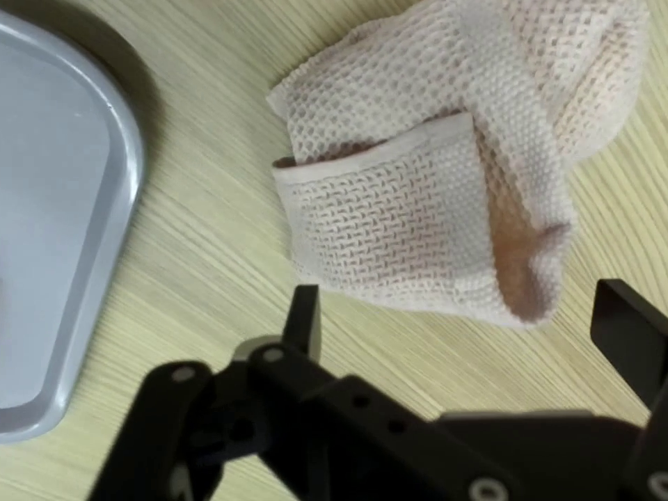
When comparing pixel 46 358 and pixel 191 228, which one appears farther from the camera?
pixel 46 358

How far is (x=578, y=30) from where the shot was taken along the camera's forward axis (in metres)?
0.17

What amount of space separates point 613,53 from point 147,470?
0.20 meters

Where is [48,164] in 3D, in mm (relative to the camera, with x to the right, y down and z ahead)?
(-146, -44, 269)

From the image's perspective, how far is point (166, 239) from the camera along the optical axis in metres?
0.30

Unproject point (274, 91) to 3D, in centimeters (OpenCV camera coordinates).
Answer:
(-2.9, -7.8, 25.1)

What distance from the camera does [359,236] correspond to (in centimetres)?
21.7

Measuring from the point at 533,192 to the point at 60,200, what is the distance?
0.790 feet

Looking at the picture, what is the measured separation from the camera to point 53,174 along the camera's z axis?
27.2 cm

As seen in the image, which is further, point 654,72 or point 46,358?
point 46,358

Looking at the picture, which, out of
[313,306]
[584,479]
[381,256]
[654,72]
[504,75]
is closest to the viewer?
[584,479]

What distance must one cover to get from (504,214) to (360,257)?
64 millimetres

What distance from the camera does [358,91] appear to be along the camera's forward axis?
198mm

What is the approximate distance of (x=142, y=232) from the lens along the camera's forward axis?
0.979 feet

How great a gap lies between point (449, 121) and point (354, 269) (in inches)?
3.03

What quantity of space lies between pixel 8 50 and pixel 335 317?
0.747 ft

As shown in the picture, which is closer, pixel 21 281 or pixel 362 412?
pixel 362 412

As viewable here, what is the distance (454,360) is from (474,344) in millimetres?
20

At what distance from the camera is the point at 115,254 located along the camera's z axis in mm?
287

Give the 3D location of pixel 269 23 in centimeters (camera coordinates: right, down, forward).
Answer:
(-2.9, -10.5, 23.5)

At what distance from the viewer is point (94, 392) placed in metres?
0.38

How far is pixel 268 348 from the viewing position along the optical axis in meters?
0.12

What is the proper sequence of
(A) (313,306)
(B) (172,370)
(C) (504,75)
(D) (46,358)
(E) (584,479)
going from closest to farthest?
1. (E) (584,479)
2. (B) (172,370)
3. (A) (313,306)
4. (C) (504,75)
5. (D) (46,358)
